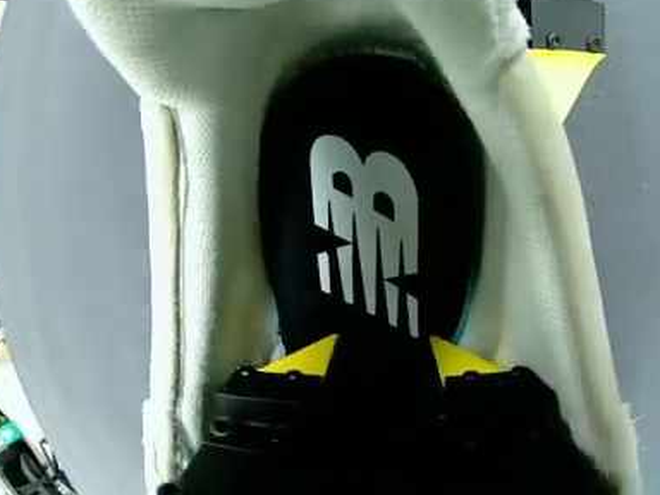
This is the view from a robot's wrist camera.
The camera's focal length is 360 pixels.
depth reading for pixel (635, 73):
3 in
estimated depth of pixel (334, 260):
4 in
pixel (641, 348) distance from viewpoint:
4 in
pixel (586, 93) z-depth:
4 in
pixel (650, 141) distance from lens:
4 in
camera-to-pixel (112, 83) distance:
6 in
